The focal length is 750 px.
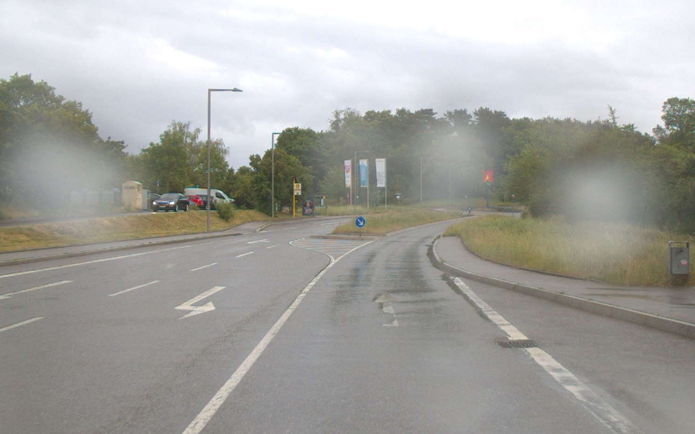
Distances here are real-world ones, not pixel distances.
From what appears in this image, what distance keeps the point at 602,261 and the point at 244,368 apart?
11020 mm

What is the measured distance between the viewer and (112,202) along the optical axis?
2198 inches

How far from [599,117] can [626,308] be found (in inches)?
1628

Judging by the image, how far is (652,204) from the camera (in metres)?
36.7

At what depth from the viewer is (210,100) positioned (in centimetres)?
4486

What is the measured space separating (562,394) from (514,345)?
2686mm

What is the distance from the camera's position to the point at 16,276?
1658 cm

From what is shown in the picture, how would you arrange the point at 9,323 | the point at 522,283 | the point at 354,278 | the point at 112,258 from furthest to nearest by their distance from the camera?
the point at 354,278
the point at 112,258
the point at 522,283
the point at 9,323

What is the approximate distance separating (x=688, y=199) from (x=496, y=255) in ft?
44.1

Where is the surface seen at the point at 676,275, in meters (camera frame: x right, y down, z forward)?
(6.61, 1.11, 14.77)

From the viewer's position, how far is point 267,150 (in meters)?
77.6

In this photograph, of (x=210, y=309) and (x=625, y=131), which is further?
(x=625, y=131)

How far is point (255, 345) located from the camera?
9.23m

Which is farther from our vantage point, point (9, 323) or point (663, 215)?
point (663, 215)

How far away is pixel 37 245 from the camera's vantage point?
83.7 feet

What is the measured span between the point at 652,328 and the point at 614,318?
1.12 m

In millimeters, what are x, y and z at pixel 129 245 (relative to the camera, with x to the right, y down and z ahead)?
(-8256, 1029, 28819)

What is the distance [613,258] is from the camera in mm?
16339

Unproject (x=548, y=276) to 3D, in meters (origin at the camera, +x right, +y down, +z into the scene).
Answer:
(4.56, 1.28, 16.76)

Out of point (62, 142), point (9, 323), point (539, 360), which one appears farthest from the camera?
point (62, 142)

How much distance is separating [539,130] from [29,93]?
40.1 m

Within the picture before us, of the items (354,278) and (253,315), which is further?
(354,278)

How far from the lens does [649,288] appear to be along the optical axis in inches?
573
